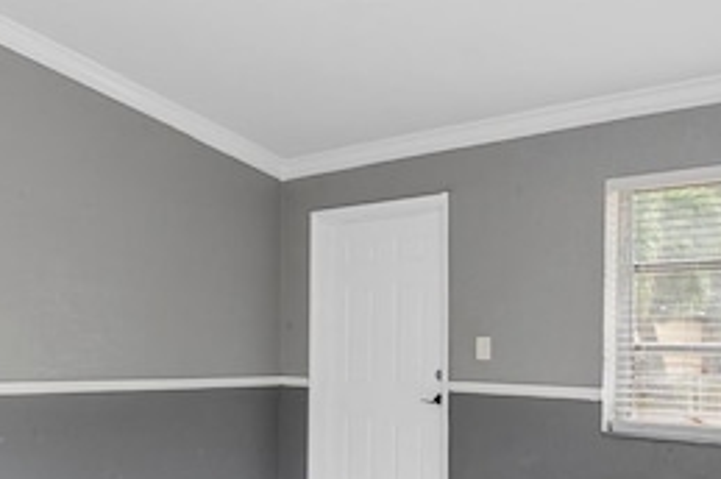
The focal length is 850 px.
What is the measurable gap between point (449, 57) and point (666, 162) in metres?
1.17

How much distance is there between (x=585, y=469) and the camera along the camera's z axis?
4.50m

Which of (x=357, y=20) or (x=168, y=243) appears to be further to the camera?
(x=168, y=243)

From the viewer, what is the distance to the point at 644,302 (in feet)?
14.9

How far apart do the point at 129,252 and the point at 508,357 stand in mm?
2198

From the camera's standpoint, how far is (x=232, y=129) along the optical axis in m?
5.44

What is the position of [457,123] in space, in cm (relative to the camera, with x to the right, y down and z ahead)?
(50, -62, 504)

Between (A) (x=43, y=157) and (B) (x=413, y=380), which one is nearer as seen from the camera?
(A) (x=43, y=157)

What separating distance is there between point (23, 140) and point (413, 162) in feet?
7.48

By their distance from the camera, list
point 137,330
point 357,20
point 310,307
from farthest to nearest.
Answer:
point 310,307, point 137,330, point 357,20

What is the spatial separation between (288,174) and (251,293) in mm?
862

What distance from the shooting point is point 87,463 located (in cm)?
437

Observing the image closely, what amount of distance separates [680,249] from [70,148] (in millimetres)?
3125

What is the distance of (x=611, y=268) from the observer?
15.0 feet

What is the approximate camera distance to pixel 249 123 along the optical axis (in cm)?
532

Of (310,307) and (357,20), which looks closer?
(357,20)

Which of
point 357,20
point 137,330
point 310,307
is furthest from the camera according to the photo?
point 310,307

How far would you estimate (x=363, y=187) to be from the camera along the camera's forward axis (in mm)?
5499

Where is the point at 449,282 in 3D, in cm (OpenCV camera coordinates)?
(48, 27, 508)

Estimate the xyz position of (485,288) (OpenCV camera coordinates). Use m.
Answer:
(0.67, 0.29, 4.93)

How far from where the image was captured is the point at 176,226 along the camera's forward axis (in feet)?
16.8

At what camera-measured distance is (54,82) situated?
14.6 feet

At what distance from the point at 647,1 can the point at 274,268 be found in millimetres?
2913
